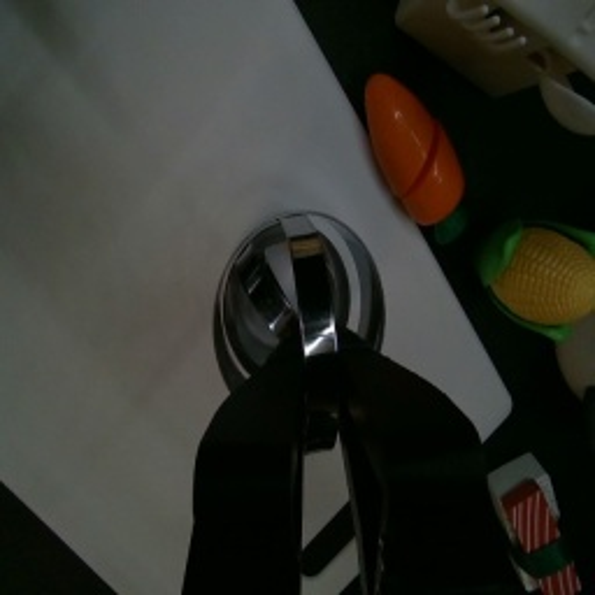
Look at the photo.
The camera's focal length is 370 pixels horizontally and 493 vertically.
whats closer to the camera the orange toy at (419,152) or point (447,359)
Answer 'missing' if you can't see it. the orange toy at (419,152)
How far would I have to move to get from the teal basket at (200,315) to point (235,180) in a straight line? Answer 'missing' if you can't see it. missing
Estimate the camera's range to point (333,198). about 227 millimetres
Camera distance of point (565,373)? about 248 millimetres
